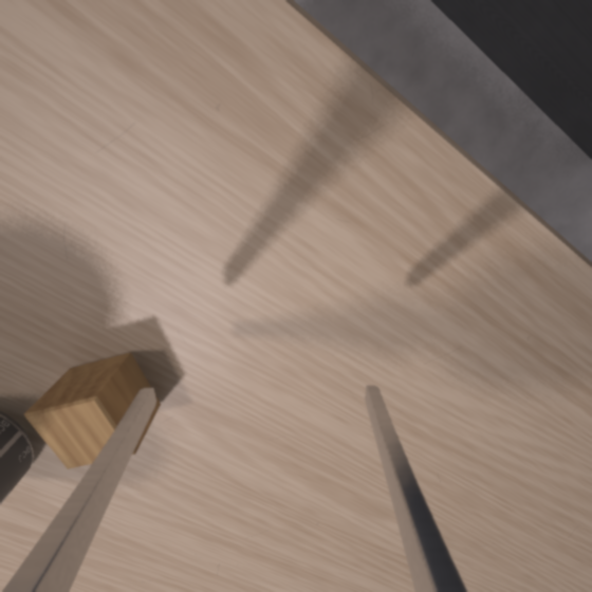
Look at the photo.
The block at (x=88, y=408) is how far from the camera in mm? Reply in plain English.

It's about 125 millimetres away.

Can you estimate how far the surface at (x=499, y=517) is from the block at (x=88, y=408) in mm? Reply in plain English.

I get 221 millimetres.

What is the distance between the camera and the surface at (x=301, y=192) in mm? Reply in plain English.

123 millimetres or so.

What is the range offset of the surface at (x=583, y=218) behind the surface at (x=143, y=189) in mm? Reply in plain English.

My estimate is 625 millimetres.

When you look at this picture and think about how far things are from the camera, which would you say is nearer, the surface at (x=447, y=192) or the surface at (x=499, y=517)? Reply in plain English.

The surface at (x=447, y=192) is nearer.

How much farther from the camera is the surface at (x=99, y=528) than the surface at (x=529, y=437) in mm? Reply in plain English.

Close to 29 millimetres.

